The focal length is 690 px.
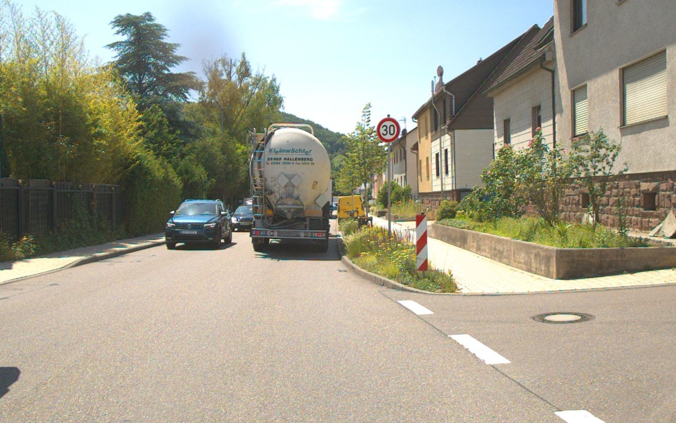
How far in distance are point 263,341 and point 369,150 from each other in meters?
18.1

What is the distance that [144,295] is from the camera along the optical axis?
1186 cm

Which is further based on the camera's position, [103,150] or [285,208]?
[103,150]

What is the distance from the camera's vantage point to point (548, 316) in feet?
29.8

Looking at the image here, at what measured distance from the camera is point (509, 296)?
10.9 metres

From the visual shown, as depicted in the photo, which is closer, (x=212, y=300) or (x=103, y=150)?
(x=212, y=300)

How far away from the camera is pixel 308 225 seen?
68.5 ft

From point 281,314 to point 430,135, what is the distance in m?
38.9

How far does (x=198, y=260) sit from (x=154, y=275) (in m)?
4.18

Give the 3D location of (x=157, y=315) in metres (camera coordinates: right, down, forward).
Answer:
(-2.51, 1.38, 9.65)

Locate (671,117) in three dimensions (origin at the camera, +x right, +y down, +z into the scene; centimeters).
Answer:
(653, -175, 1363)

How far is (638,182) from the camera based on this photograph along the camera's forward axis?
15.3 metres

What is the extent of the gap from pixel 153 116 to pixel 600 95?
39.6 m

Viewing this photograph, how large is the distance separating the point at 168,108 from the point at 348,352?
159 ft

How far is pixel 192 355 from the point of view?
707cm

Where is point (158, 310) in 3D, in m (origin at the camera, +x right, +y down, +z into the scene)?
(-2.61, 1.37, 10.08)

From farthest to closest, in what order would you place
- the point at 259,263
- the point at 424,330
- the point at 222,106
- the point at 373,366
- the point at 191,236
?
the point at 222,106
the point at 191,236
the point at 259,263
the point at 424,330
the point at 373,366

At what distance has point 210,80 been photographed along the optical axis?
213ft

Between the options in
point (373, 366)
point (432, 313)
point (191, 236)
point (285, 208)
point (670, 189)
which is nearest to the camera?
point (373, 366)

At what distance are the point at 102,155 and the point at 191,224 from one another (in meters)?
4.23

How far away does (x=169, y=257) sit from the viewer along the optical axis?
2057 cm

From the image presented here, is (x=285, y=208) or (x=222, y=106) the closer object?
(x=285, y=208)

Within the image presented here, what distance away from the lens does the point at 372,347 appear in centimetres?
747
